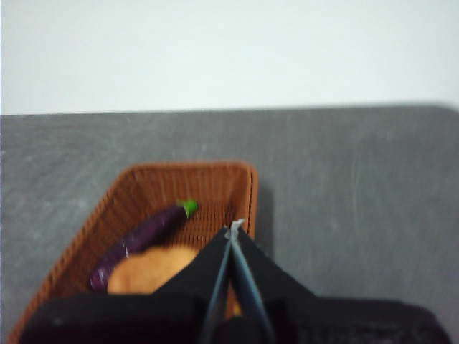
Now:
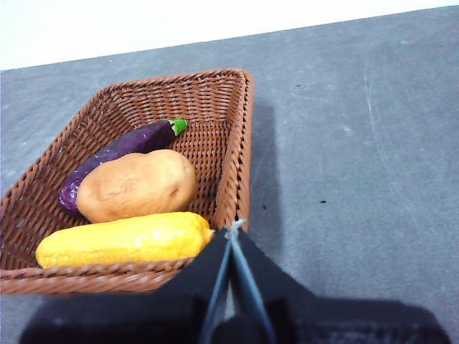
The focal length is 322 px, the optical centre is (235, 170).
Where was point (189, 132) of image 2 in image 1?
[199, 214]
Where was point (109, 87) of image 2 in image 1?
[133, 168]
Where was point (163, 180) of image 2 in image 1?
hidden
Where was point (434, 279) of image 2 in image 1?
out of view
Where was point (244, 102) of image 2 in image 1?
[250, 203]
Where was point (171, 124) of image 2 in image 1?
[184, 208]
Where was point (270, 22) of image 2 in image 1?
[273, 99]
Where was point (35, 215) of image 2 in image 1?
hidden
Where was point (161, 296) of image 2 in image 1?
on the gripper
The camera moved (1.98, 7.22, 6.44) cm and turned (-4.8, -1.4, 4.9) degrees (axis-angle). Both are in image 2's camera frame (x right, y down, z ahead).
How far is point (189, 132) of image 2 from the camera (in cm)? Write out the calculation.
Match in image 1: (199, 214)
Lens distortion: small
With the camera's turn undone = (199, 214) rotated by (4.8, 1.4, -4.9) degrees = (210, 189)
Parallax in y = 189 - 132 = 57 px
Pixels from centre = 189 - 170 = 19 px
Depth = (focal length * move down - pixels from centre * move ahead) / parallax = (322 * 7.22 - 19 * 6.44) / 57 = (2324.84 - 122.36) / 57 = 2202.48 / 57 = 38.6 cm
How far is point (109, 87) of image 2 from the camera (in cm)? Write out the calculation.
Match in image 1: (133, 168)
Lens distortion: small
With the camera's turn undone = (133, 168) rotated by (4.8, 1.4, -4.9) degrees = (140, 149)
Parallax in y = 149 - 87 = 62 px
Pixels from centre = 149 - 170 = -21 px
Depth = (focal length * move down - pixels from centre * move ahead) / parallax = (322 * 7.22 - (-21) * 6.44) / 62 = (2324.84 - (-135.24)) / 62 = 2460.08 / 62 = 39.7 cm
